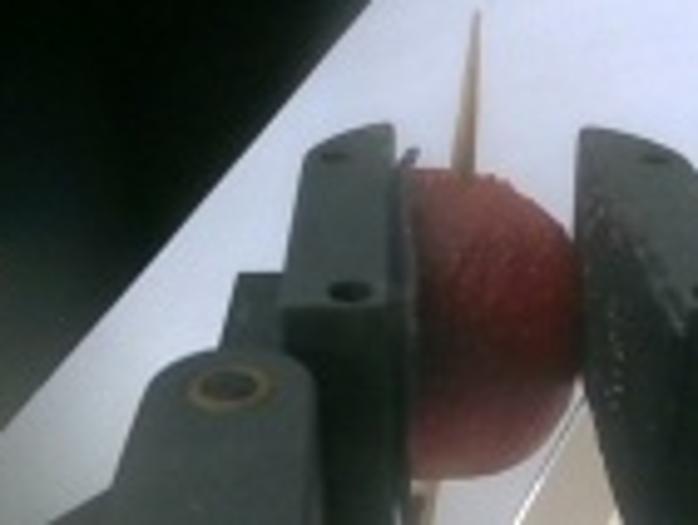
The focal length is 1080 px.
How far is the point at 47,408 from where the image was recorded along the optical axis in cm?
49.4

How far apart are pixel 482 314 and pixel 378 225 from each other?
1.5 cm

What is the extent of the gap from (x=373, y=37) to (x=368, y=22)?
2.3 centimetres

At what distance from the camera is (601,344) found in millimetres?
94

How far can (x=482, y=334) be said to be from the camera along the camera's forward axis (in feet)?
0.32

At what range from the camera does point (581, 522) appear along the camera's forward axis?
0.775 ft

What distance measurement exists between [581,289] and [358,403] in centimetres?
3.3

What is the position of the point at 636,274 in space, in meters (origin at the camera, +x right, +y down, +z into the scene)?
(0.022, 0.001, 0.083)

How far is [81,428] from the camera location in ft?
1.49

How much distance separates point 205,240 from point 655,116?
0.782 ft

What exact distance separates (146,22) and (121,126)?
0.378 ft

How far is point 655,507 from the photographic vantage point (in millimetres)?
82

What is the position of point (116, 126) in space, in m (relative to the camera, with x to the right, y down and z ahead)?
(-0.237, -0.142, 1.107)

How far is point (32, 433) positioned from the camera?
489 mm

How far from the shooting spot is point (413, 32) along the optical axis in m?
0.51

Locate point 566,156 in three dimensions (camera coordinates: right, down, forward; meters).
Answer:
(0.072, -0.035, 0.350)

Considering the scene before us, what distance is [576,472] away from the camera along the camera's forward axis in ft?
0.78
